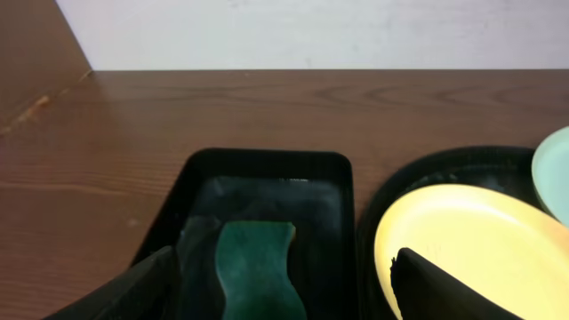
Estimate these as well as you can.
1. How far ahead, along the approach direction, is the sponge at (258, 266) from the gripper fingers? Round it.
Estimated 0.11 m.
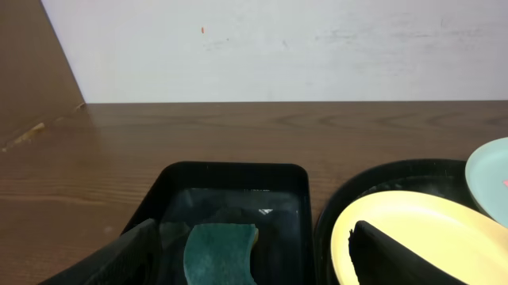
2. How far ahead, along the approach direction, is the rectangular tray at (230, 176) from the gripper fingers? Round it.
Estimated 0.22 m.
